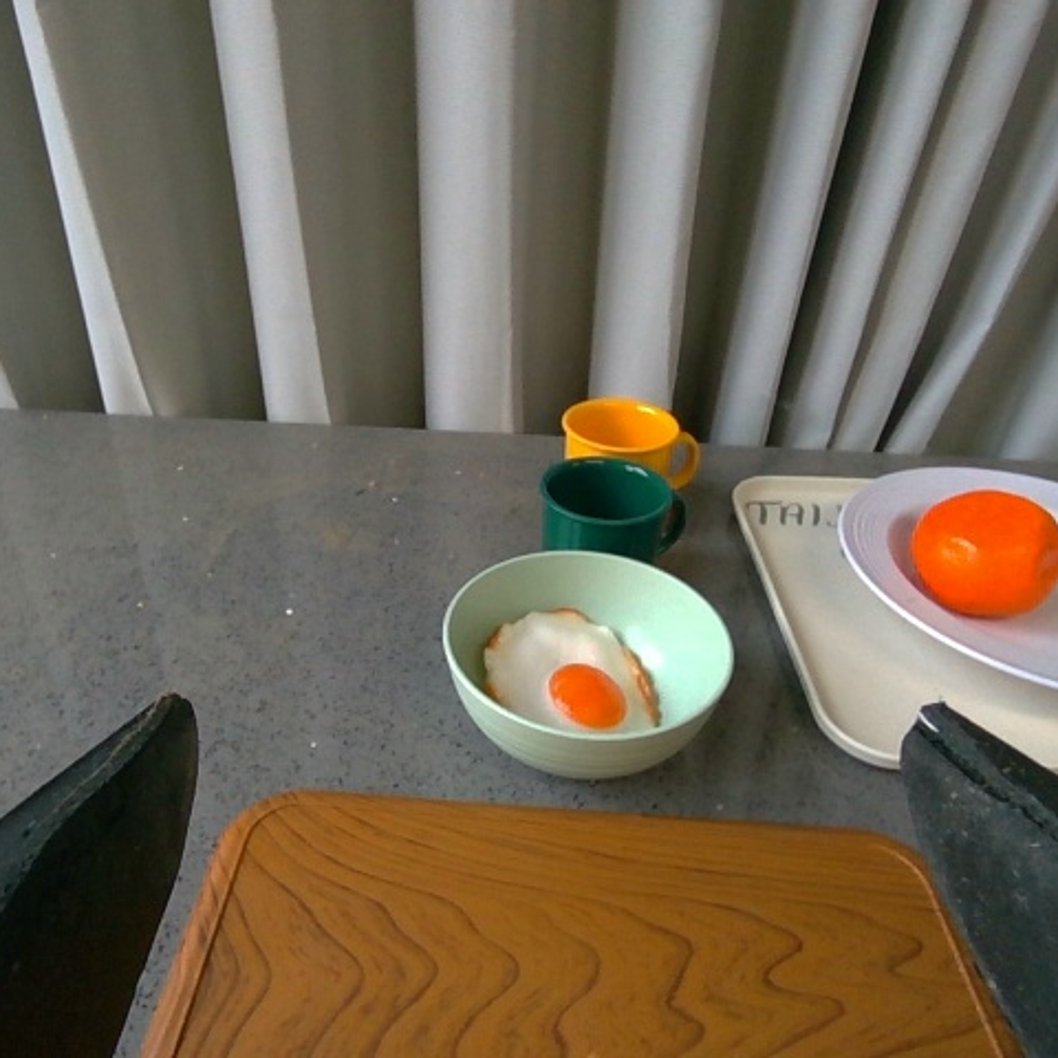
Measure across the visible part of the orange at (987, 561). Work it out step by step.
Real span ≈ 7.1 cm
Edge pixels: (987, 490), (987, 616)
Span in pixels = 616 − 490 = 126 px
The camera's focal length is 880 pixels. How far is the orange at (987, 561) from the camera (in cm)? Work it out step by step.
Distance = focal length × real span ÷ span in pixels = 880 × 7.1 ÷ 126 = 49.6 cm
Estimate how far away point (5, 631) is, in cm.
48.2
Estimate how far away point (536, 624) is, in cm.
44.2
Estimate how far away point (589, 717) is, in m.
0.39
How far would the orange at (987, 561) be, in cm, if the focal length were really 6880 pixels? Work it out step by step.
Distance = focal length × real span ÷ span in pixels = 6880 × 7.1 ÷ 126 = 387.7 cm
